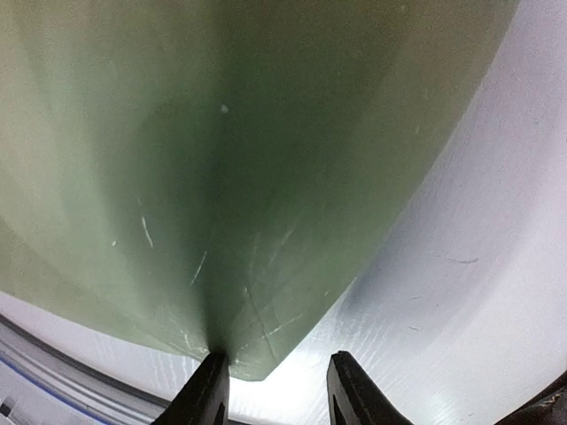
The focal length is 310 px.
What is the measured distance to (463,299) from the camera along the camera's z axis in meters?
0.088

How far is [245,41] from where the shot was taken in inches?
2.36

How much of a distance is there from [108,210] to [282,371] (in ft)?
0.310

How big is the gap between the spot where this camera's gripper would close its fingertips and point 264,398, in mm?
60

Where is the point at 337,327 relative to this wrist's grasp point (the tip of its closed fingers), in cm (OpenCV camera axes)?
(1.9, -1.1, 0.7)

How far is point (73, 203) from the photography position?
8.9cm

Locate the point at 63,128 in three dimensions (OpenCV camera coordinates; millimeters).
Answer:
(-65, -26, 75)

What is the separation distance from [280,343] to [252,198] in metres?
0.061

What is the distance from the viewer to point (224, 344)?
11.4 cm

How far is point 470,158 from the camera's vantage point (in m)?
0.067

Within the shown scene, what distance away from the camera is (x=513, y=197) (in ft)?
0.226

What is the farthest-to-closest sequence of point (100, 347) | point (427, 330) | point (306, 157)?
point (100, 347)
point (427, 330)
point (306, 157)

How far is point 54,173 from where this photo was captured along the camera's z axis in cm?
8.4

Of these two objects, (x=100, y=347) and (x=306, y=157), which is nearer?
(x=306, y=157)

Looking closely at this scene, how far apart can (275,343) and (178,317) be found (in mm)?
39

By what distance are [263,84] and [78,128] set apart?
5.7 centimetres

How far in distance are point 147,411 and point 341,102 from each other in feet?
0.661

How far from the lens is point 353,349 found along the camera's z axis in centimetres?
10.6

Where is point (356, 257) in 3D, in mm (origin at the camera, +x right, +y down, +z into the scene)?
(23, 13, 85)

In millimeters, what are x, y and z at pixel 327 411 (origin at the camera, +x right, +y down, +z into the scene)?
(26, 103, 134)

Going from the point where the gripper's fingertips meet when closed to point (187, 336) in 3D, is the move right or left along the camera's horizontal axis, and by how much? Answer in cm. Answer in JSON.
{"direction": "left", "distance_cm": 3.9}

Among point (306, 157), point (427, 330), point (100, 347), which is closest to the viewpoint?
point (306, 157)

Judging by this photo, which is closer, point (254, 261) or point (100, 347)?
point (254, 261)

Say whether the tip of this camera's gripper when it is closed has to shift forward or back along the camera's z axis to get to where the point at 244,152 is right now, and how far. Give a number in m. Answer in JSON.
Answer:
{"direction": "back", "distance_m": 0.020}

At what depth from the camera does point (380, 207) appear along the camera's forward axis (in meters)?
0.077

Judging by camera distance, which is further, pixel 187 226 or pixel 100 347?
pixel 100 347
